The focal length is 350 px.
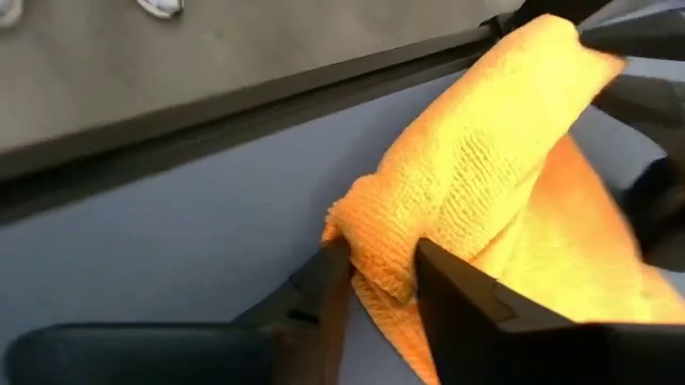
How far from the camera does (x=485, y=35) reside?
0.16 metres

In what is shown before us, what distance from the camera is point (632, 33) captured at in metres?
0.15

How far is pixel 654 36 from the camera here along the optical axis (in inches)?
5.59

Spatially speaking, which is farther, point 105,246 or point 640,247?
point 640,247

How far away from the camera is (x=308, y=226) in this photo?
0.313ft

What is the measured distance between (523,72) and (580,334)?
13.4 centimetres

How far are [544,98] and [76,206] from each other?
16.2 cm

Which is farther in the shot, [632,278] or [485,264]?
[632,278]

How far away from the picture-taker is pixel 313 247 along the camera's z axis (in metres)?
0.10

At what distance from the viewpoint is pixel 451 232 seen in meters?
0.12

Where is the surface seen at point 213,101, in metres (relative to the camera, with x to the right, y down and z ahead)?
(-0.034, -0.024, 0.090)

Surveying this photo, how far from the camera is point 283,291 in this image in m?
0.07

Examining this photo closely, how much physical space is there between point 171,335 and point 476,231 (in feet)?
0.34

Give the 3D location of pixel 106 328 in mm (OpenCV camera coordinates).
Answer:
(-25, 14, 35)

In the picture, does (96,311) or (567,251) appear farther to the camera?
(567,251)

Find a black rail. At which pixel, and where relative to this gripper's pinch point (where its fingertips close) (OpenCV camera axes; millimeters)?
[215,124], offset (-44, -36, -20)

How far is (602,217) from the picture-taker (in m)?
0.18

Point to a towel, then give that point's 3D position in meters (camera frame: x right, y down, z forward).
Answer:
(482, 160), at (0.049, -0.012, 0.126)

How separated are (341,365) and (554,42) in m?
0.16
